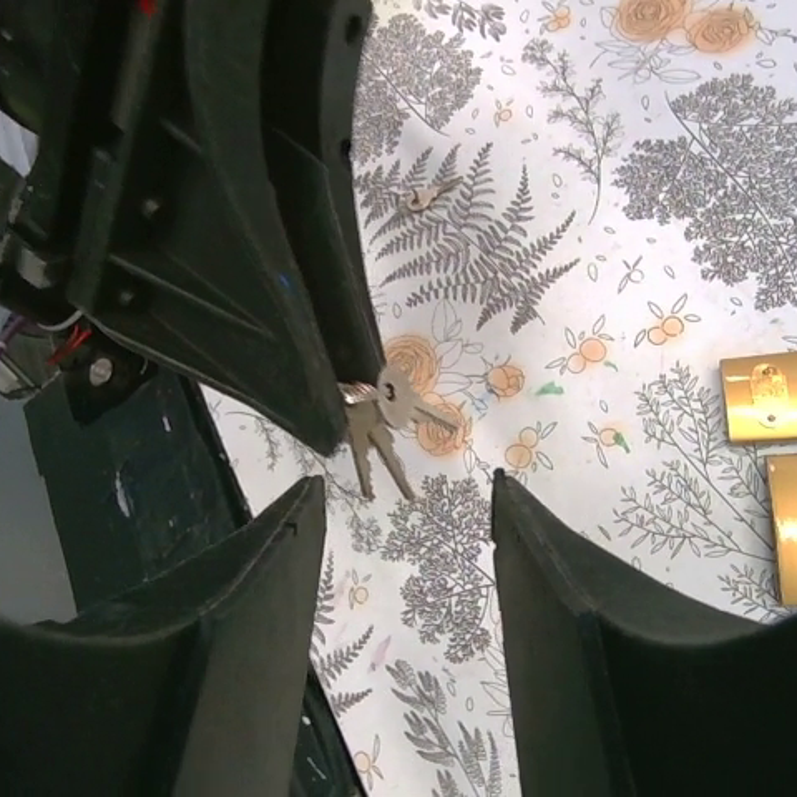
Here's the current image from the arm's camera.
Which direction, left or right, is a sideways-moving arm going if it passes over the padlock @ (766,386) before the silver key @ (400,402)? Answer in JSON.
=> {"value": "left"}
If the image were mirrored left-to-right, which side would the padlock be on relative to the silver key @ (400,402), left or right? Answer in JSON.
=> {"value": "left"}
